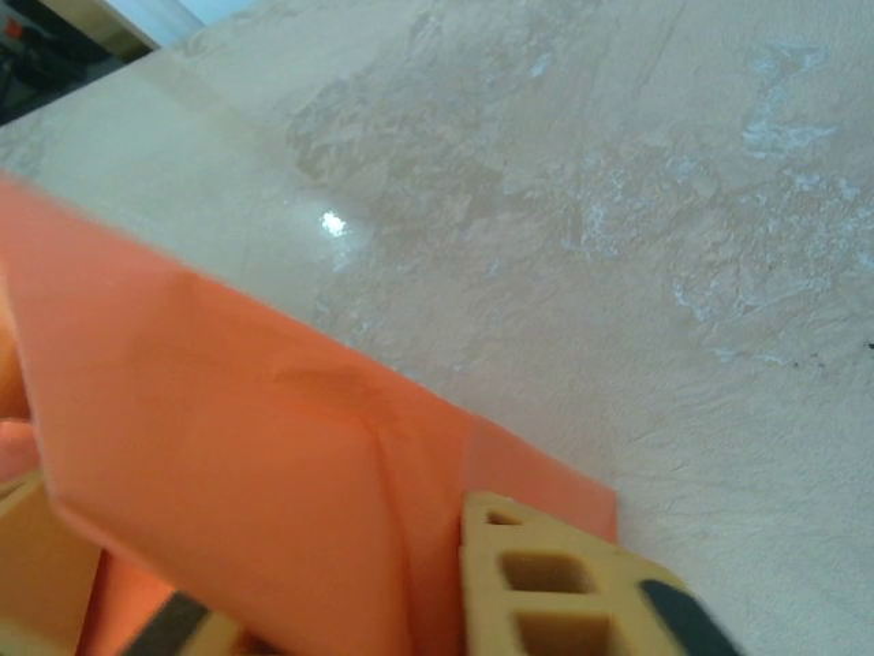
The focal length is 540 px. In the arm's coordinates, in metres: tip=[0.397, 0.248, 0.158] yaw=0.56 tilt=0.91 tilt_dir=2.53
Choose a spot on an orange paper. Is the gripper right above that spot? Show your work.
Orange paper: pixel (235, 451)
Going straight down, the gripper lands at: (437, 518)
Offset right in the picture: about -0.005 m
Offset up in the picture: about 0.008 m
Picture right, in the arm's axes = (cos(yaw), sin(yaw)) = (cos(0.56), sin(0.56)) = (0.847, 0.531)
Picture up, in the arm's axes = (-sin(yaw), cos(yaw)) = (-0.531, 0.847)
Move = offset right * picture right + offset up * picture up = -0.005 * (0.847, 0.531) + 0.008 * (-0.531, 0.847) = (-0.008, 0.004) m
Target = tip + move = (0.397, 0.248) + (-0.008, 0.004) = (0.389, 0.252) m
Distance to move = sqrt((-0.008)^2 + 0.004^2) = 0.009 m
Lined up (within 0.02 m)? 0.009 < 0.02, so yes
